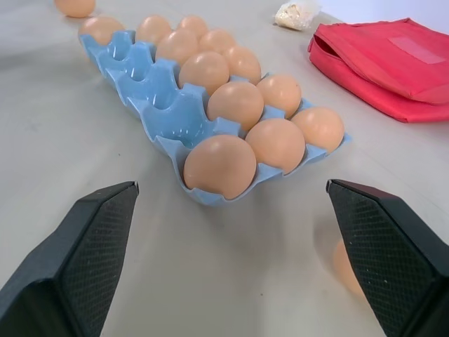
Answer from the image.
Q1. For the tan egg at x=220, y=165 to reach the location of the light-blue egg carton at x=170, y=111, what distances along the camera's left/right, up/down and forward/back are needed? [inches] Positive means left and up and forward.
A1. 1.5, 1.6, 2.3

Q2. Would the robot find the tan egg too wide for its fingers, which open to 3 in? (Y/N)
A2. N.

